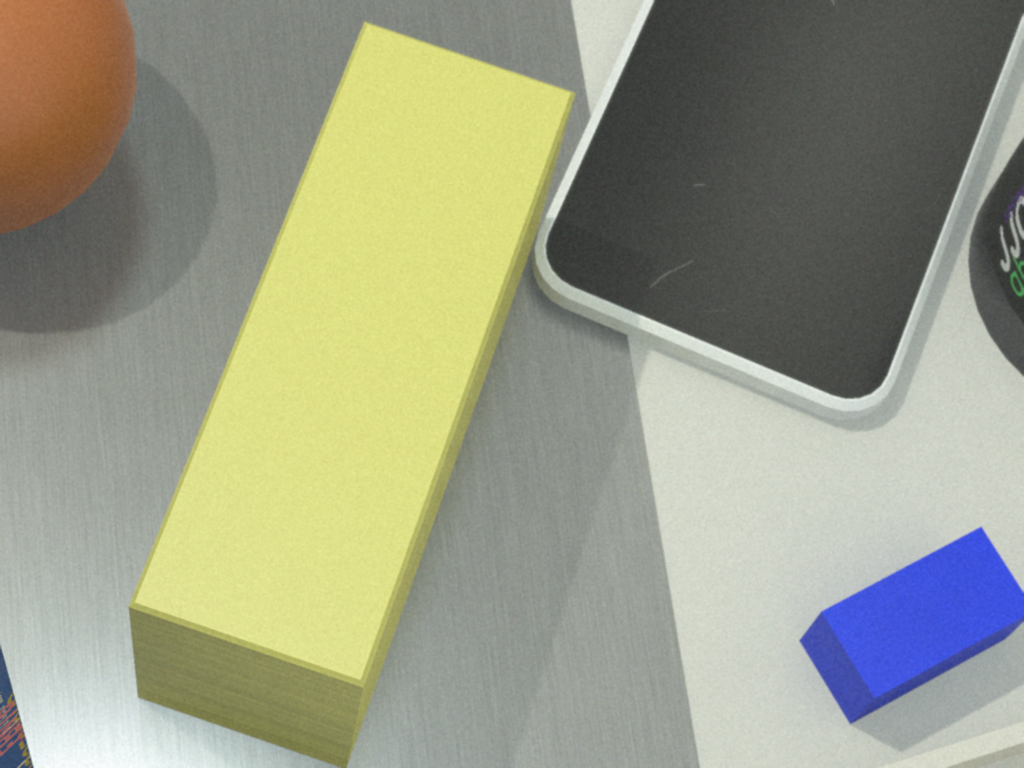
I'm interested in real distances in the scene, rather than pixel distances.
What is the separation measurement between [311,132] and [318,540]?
0.12 meters

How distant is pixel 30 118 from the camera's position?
0.45 meters

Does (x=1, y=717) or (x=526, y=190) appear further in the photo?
(x=526, y=190)

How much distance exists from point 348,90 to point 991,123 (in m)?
0.15

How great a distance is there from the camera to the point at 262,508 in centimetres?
42.1

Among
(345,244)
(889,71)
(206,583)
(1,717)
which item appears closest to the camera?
(1,717)

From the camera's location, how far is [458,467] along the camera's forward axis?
1.611 ft

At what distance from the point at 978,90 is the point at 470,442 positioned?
0.13m

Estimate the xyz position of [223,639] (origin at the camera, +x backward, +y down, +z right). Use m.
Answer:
(-0.413, 0.042, -0.048)

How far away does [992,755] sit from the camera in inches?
18.41

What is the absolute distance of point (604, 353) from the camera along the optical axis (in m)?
0.50

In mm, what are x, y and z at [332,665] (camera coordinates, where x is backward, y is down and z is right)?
(-412, 47, -30)

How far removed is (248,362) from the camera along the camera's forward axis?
431mm

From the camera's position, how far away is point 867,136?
520 millimetres

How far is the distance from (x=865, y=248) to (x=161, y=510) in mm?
152

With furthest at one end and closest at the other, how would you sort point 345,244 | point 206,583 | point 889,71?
point 889,71
point 345,244
point 206,583

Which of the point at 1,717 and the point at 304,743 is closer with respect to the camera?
the point at 1,717

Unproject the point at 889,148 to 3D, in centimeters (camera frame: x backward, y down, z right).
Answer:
(-52.0, -4.9, 7.9)

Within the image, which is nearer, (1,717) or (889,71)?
(1,717)

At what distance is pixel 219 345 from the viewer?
49.5 centimetres

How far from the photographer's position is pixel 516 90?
45.7cm

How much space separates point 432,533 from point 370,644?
7.3cm

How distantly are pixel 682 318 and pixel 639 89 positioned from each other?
5.2 cm
